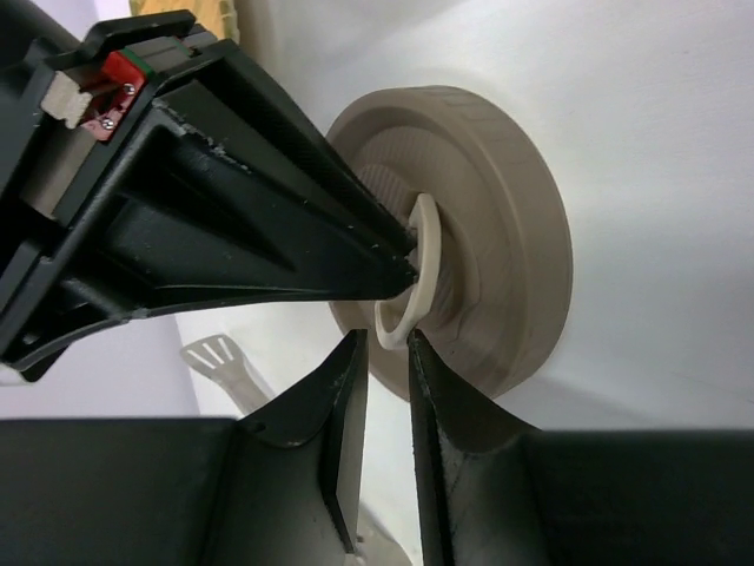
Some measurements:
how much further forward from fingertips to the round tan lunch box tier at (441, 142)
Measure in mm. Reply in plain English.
The approach-axis offset between the TCP and the round tan lunch box tier is 37 mm.
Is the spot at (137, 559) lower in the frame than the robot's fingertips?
Yes.
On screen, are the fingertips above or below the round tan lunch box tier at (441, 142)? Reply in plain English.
In the 2D image, the fingertips are below the round tan lunch box tier at (441, 142).
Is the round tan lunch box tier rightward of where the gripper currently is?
yes
